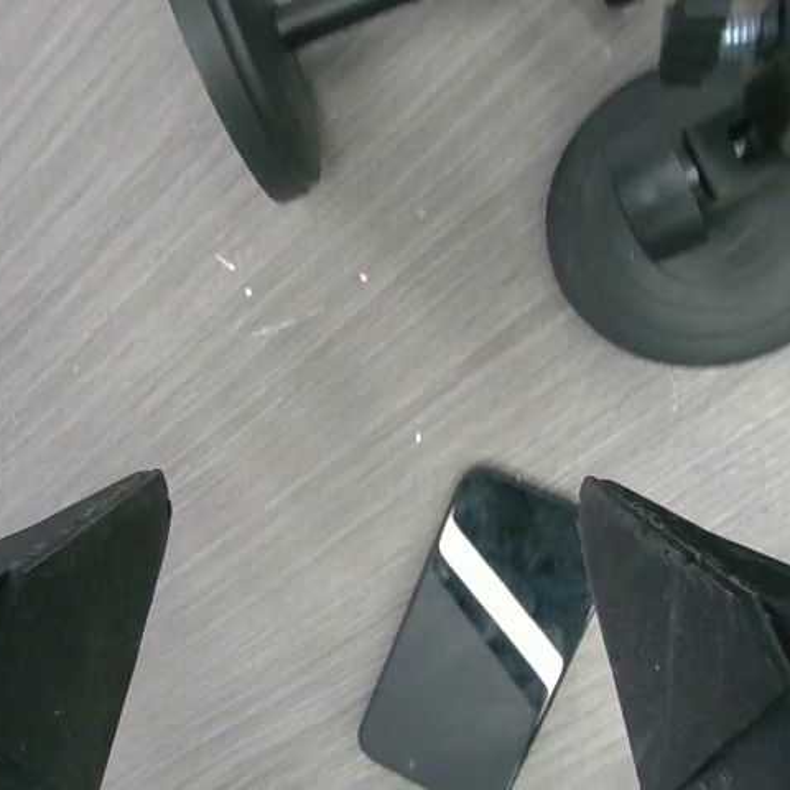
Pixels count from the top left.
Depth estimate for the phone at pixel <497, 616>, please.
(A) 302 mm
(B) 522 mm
A
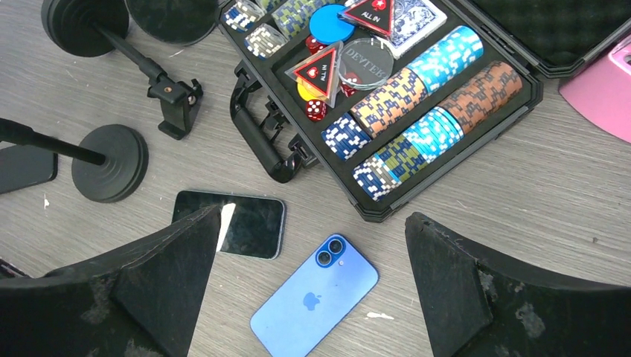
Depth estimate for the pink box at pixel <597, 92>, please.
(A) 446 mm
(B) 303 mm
B
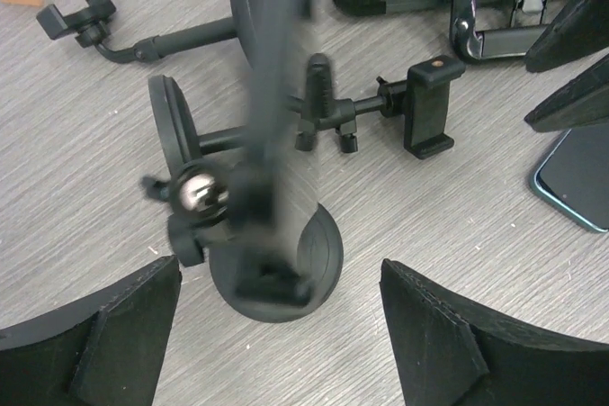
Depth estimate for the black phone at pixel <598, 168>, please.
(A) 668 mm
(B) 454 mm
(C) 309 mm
C
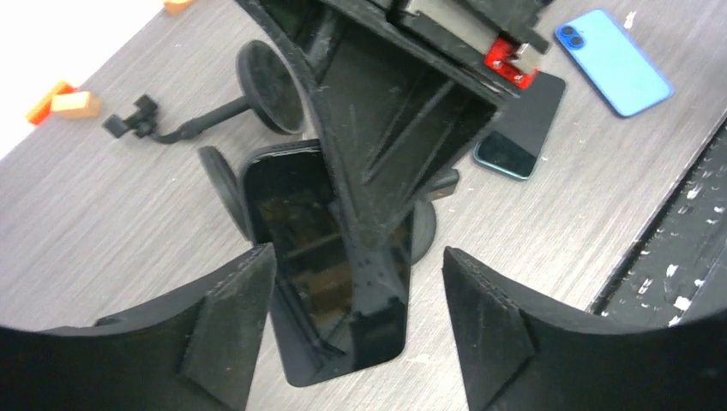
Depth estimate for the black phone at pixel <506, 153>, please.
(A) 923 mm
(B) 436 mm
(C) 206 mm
B
